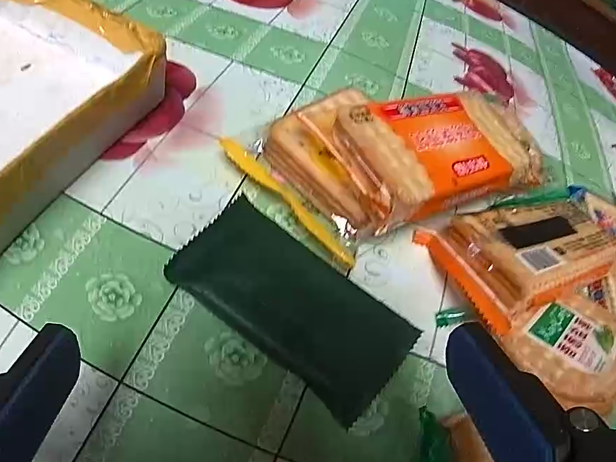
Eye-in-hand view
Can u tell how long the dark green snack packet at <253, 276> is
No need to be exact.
95 millimetres
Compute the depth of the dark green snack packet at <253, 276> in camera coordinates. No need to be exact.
169 millimetres
